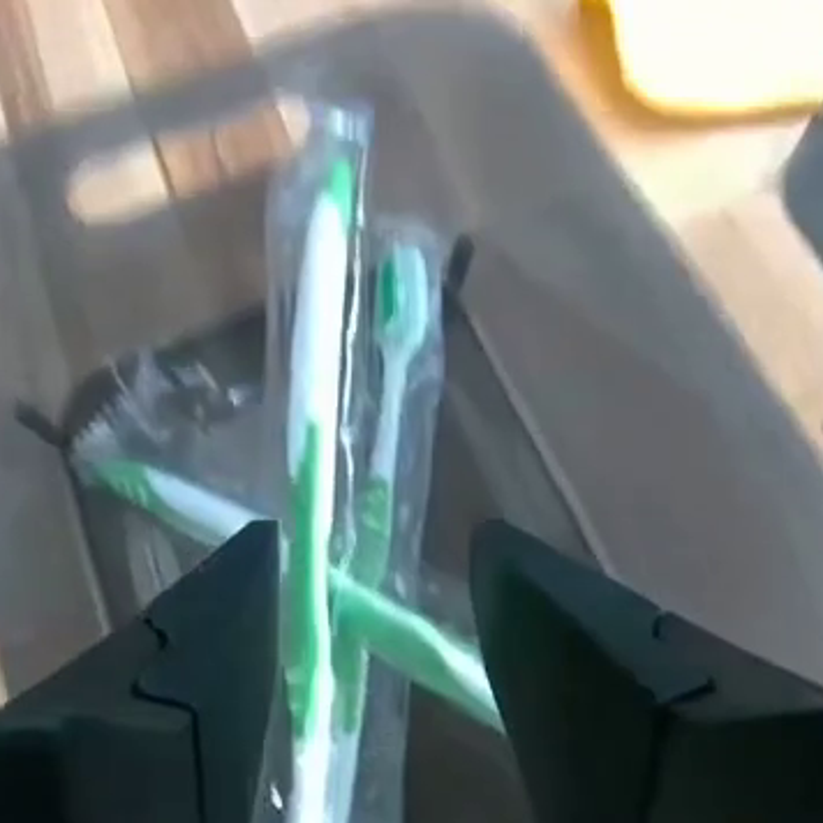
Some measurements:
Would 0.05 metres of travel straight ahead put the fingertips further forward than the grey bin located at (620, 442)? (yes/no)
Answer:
no
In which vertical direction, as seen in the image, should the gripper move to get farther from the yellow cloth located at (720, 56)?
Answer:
down
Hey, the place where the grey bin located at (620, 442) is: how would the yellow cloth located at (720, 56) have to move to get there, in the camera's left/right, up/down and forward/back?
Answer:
0.051 metres left, 0.120 metres down and 0.047 metres back
